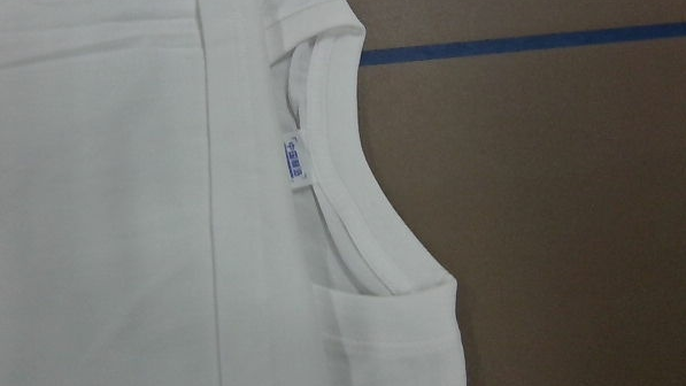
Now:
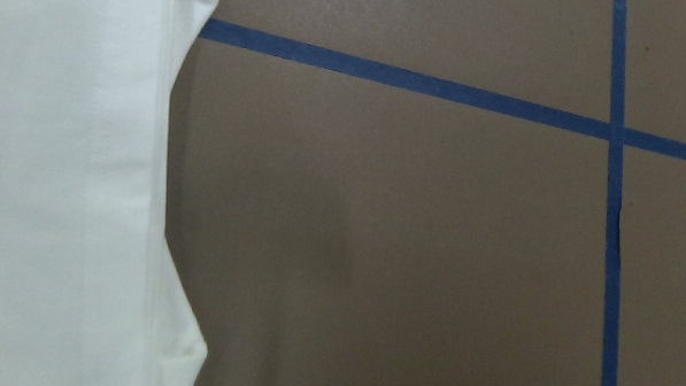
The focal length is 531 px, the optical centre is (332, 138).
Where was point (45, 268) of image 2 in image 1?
[367, 242]
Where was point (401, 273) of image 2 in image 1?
[622, 180]
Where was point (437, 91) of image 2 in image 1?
[582, 39]
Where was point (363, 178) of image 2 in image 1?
[558, 118]
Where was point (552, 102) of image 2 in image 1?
[677, 18]
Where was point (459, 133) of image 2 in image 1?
[615, 64]
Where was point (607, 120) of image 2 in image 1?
out of view
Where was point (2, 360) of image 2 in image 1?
[364, 314]
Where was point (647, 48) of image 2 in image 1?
out of view
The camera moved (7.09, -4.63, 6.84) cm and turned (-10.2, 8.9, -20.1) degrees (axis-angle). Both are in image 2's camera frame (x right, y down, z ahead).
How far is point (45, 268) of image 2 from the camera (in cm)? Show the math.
In image 1: (367, 242)
Lens distortion: small
With the camera's turn undone = (367, 242) rotated by (10.2, -8.9, 20.1) degrees = (265, 140)
Parallax in x = 265 - 45 = 220 px
Pixels from centre = 265 - 332 = -67 px
Depth = (focal length * move right - pixels from centre * move ahead) / parallax = (531 * 7.09 - (-67) * 6.84) / 220 = (3764.79 - (-458.28)) / 220 = 4223.07 / 220 = 19.2 cm
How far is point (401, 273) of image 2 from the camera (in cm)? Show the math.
In image 1: (622, 180)
Lens distortion: small
With the camera's turn undone = (622, 180) rotated by (10.2, -8.9, 20.1) degrees = (508, 163)
Parallax in y = 163 - 273 = -110 px
Pixels from centre = 163 - 138 = 25 px
Depth = (focal length * move down - pixels from centre * move ahead) / parallax = (531 * (-4.63) - 25 * 6.84) / (-110) = (-2458.53 - 171) / (-110) = -2629.53 / (-110) = 23.9 cm
